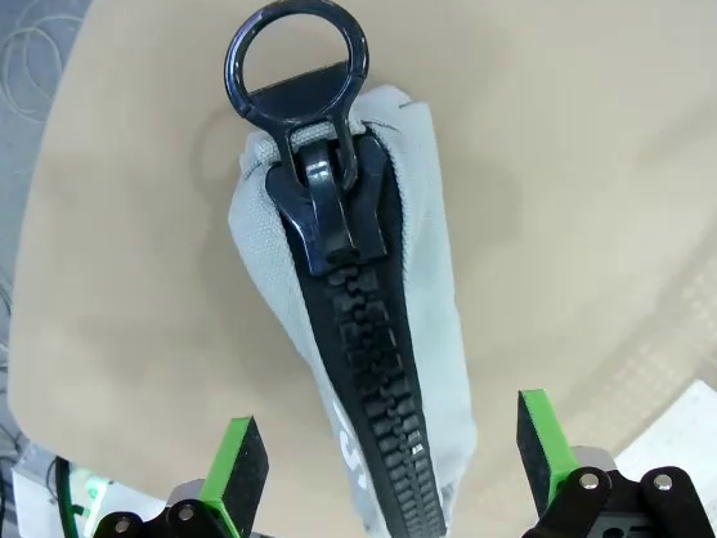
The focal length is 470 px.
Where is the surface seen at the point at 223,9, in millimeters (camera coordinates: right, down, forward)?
(-54, -105, 163)

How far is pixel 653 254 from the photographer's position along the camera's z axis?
226mm

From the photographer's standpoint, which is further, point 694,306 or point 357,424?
point 694,306

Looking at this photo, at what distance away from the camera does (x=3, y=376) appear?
1.392 m

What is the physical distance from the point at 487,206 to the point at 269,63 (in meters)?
0.115

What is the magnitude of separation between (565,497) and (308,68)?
171 mm

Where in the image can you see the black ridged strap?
(358, 339)

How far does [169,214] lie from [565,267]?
19.8 cm

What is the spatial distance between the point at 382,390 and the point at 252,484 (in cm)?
4.6

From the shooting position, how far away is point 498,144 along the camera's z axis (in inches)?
7.70

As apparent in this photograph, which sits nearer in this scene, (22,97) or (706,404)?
(706,404)

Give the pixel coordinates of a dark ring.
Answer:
(292, 46)

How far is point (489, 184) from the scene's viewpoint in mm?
204

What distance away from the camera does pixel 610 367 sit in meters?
0.265

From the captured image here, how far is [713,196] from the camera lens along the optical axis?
209 mm

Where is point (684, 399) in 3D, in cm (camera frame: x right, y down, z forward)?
(24.8, 9.7, 28.5)

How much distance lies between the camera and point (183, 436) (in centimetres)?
27.6

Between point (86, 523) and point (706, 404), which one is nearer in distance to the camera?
point (706, 404)

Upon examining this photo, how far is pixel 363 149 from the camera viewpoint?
0.403ft
